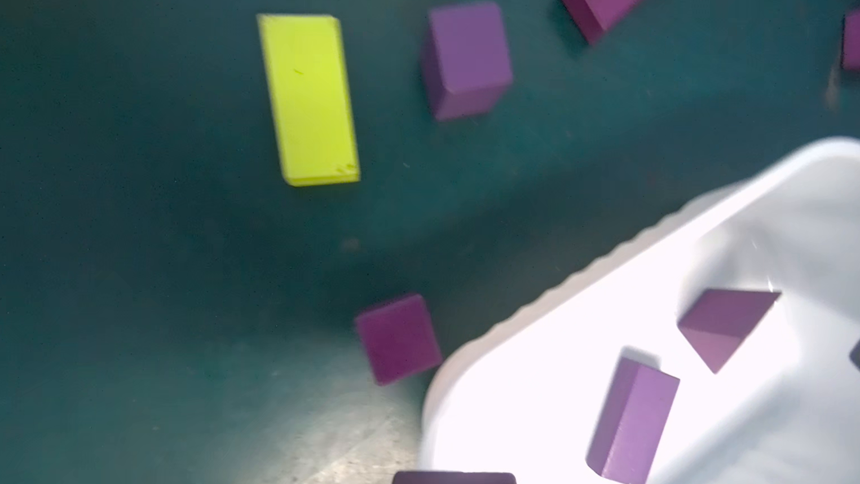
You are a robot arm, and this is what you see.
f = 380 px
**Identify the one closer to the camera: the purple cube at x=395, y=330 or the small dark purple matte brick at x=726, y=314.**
the purple cube

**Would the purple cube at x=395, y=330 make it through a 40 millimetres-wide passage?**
yes

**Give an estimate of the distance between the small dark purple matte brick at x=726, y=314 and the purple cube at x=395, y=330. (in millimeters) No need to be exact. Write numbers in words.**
one hundred seventy-four millimetres

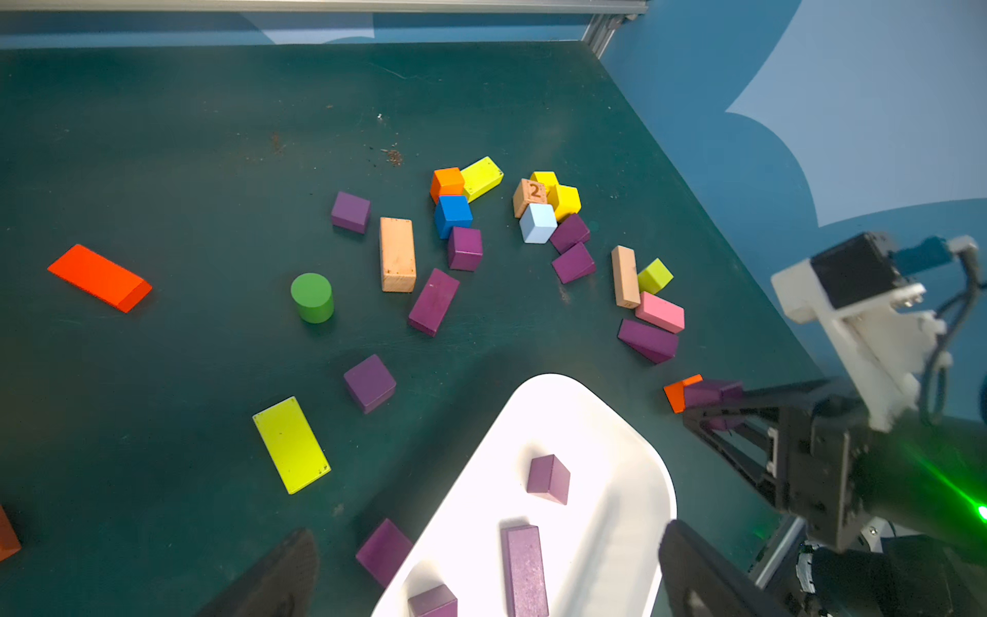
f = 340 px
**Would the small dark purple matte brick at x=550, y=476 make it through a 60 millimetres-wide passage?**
yes

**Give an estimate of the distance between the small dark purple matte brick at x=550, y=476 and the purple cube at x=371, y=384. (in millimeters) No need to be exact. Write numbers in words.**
one hundred sixty-one millimetres

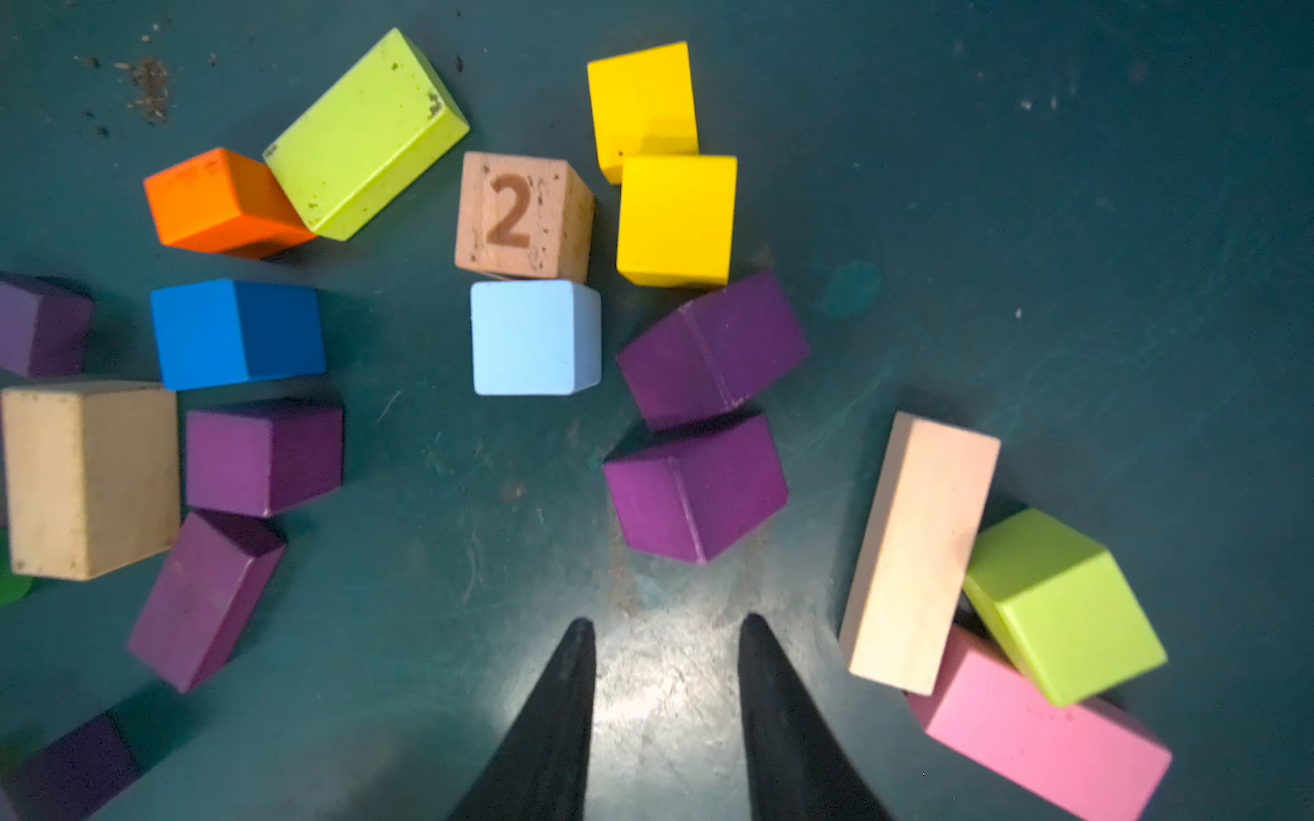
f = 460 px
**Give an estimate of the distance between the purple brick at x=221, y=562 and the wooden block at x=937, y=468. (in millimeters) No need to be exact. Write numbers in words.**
two hundred thirty-eight millimetres

